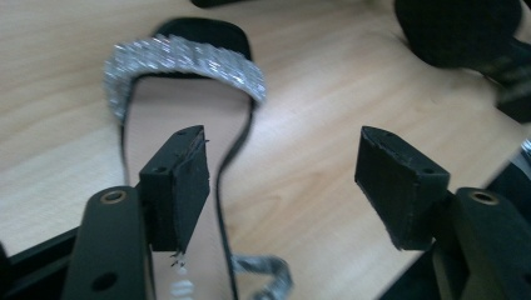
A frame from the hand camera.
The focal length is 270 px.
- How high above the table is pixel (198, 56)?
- about 0.043 m
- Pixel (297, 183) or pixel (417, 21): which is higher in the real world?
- pixel (417, 21)
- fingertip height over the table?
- about 0.088 m
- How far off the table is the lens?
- about 0.185 m
